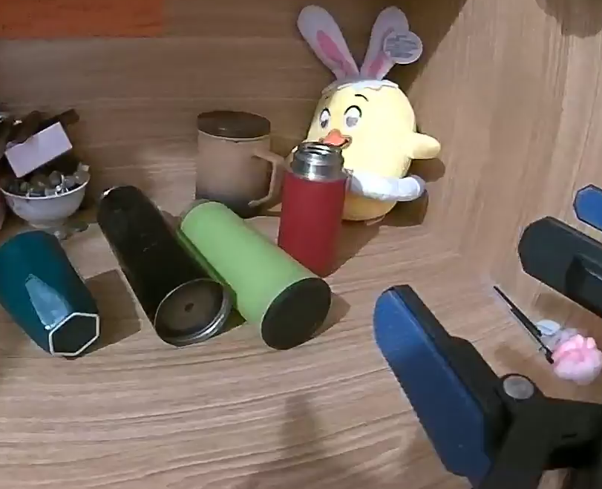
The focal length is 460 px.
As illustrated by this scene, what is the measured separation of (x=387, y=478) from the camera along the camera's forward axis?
0.27m

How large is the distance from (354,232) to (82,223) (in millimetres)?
331

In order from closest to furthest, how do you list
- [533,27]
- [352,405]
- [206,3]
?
[352,405] < [533,27] < [206,3]

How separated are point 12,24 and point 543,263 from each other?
1.810ft

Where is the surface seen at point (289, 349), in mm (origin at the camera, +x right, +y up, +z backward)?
(-6, -86, -367)

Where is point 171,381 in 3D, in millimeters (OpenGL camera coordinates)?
(-89, -102, -314)

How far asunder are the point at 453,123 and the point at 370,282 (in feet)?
0.72

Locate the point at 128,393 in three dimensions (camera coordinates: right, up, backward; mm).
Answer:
(-115, -109, -294)

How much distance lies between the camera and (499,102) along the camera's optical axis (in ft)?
1.48

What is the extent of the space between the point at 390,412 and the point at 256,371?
0.11 m

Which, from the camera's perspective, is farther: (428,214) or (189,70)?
(428,214)

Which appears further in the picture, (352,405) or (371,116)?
(371,116)

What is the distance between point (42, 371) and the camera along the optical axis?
289 millimetres

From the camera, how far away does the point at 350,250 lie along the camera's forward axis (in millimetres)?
530

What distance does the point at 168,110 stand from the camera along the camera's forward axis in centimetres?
54.2

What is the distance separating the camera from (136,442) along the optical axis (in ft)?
0.85

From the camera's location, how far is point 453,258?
1.758 feet

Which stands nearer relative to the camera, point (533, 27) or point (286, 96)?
point (533, 27)

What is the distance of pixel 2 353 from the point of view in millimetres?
291

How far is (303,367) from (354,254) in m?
0.20

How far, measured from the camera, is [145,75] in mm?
506

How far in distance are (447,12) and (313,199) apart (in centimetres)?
30.0

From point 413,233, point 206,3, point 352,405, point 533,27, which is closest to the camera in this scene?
point 352,405
